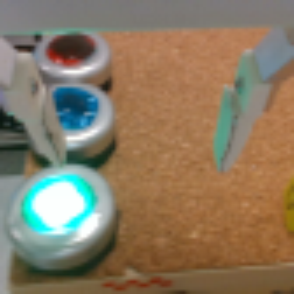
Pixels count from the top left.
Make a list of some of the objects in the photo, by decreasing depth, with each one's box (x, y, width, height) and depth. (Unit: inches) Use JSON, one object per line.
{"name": "blue button light", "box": [52, 88, 46, 42], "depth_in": 10.9}
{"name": "glowing green button light", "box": [21, 175, 77, 59], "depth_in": 9.1}

